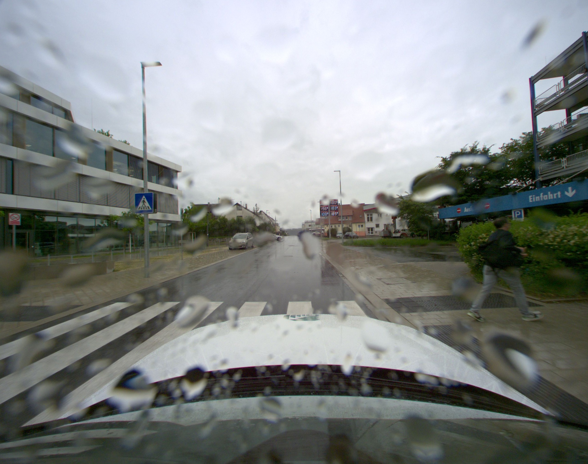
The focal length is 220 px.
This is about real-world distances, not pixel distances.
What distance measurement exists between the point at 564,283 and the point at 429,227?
61.8 ft

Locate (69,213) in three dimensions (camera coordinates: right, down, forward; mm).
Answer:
(-24130, -1835, 23262)

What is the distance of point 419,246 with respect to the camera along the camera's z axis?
18.6 m

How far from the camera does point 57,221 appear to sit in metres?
22.6

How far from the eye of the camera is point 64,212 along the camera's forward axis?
22877mm

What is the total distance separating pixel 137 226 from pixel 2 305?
20047 mm

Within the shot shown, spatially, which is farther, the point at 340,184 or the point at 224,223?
the point at 224,223

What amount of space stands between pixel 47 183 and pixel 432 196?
4068 centimetres

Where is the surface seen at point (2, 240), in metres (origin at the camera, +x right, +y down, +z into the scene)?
(-25.62, 0.88, 19.04)

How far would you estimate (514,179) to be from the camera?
2335 centimetres

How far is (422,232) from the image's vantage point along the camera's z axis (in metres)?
22.9

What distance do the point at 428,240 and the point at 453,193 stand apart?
19.3 feet

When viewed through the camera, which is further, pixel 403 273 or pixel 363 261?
pixel 363 261

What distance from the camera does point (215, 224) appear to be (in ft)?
179

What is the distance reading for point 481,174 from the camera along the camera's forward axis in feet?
69.7

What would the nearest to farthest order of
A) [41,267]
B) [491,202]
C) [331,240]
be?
[41,267] < [491,202] < [331,240]

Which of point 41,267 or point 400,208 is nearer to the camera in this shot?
point 41,267

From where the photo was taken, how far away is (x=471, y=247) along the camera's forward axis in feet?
11.7

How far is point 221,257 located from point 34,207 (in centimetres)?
2063

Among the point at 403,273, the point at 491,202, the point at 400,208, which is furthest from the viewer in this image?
the point at 400,208

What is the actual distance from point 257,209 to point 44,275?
69.6 m

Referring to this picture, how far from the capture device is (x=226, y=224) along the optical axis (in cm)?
5445

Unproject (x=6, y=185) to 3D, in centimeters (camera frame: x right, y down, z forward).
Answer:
(-2503, -379, 1886)
